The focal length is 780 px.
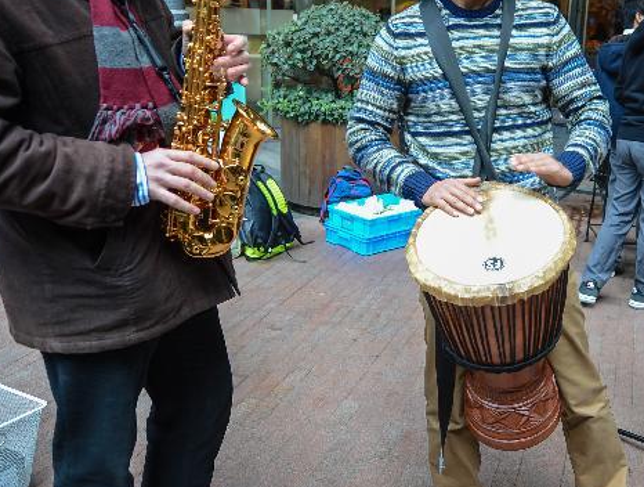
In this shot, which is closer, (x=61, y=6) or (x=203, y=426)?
(x=61, y=6)

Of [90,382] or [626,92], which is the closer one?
[90,382]

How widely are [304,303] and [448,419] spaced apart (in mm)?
2569

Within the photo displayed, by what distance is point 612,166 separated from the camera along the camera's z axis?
200 inches

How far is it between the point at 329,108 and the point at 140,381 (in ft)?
15.8

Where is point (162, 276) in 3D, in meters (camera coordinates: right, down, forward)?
(-0.41, 0.08, 2.10)

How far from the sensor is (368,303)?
5.09m

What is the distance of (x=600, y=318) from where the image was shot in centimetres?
486

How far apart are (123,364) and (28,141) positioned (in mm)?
646

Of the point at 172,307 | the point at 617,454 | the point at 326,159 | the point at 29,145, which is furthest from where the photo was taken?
the point at 326,159

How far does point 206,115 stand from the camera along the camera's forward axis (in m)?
2.18

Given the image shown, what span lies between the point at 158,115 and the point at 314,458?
1.86 m

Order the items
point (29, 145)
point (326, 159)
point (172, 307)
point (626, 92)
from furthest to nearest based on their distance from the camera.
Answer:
1. point (326, 159)
2. point (626, 92)
3. point (172, 307)
4. point (29, 145)

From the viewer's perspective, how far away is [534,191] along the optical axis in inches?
90.7

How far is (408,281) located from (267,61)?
271 centimetres

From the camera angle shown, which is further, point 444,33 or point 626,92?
point 626,92

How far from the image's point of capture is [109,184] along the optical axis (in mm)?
1850

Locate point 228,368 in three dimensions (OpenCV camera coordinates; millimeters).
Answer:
(-290, 395, 2536)

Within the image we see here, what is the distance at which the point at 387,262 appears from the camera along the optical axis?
591 cm

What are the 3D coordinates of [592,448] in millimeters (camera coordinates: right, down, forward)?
(911, 692, 2569)

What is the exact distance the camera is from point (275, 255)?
5.99 m

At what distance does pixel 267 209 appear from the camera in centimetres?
591

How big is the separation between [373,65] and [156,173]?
0.93 metres
